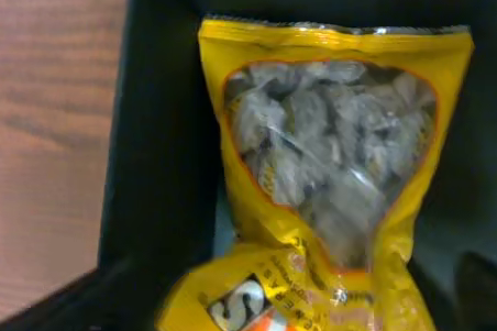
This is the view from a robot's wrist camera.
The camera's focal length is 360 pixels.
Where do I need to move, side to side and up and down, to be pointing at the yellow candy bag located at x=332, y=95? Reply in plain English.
Approximately 0.6 inches right and 1.4 inches up.
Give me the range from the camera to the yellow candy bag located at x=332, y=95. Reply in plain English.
The depth is 5.3 inches.
